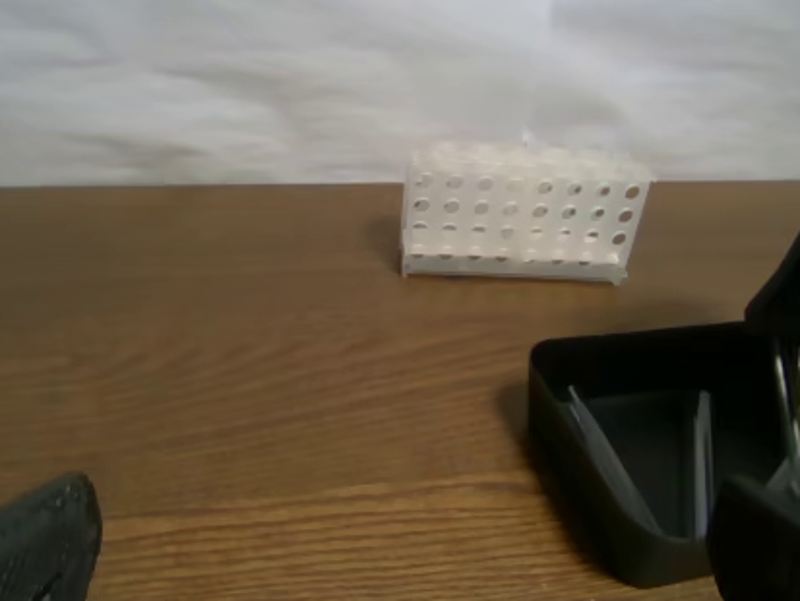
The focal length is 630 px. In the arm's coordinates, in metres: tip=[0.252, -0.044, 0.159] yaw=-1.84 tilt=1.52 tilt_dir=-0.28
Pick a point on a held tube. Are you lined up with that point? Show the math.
Held tube: pixel (795, 419)
Spot straight below the gripper: below the picture
Error right in the picture ≈ 0.207 m
Error up in the picture ≈ 0.195 m
Picture right, in the arm's axes = (cos(yaw), sin(yaw)) = (cos(-1.84), sin(-1.84)) = (-0.266, -0.964)
Picture up, in the arm's axes = (-sin(yaw), cos(yaw)) = (0.964, -0.266)
Move = error right × picture right + error up × picture up = 0.207 × (-0.266, -0.964) + 0.195 × (0.964, -0.266) = (0.133, -0.251) m
Goal = tip + move = (0.252, -0.044) + (0.133, -0.251) = (0.385, -0.295) m
Distance to move = √(0.133² + (-0.251)²) = 0.284 m
Lined up (within 0.02 m)? 0.284 ≥ 0.02, so no
